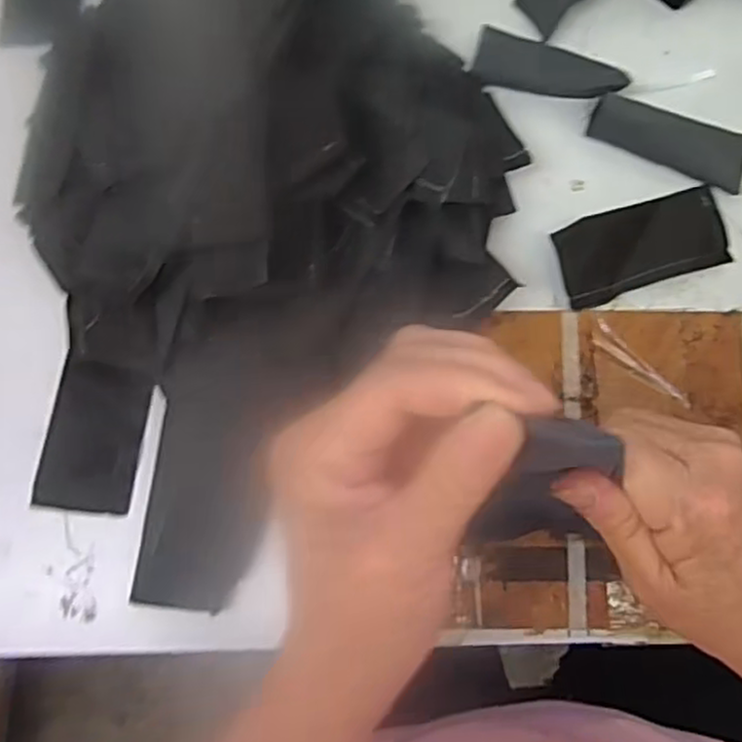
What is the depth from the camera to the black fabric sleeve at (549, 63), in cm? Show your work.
Edges: (477, 43), (628, 87)
Physical size across the view ≈ 10.5 cm
Size in the image = √((628 - 477)² + (87 - 43)²) = 157 px
Focal length ≈ 720 px
Depth = focal length · physical size / size in the image = 720 · 10.5 / 157 = 48.2 cm
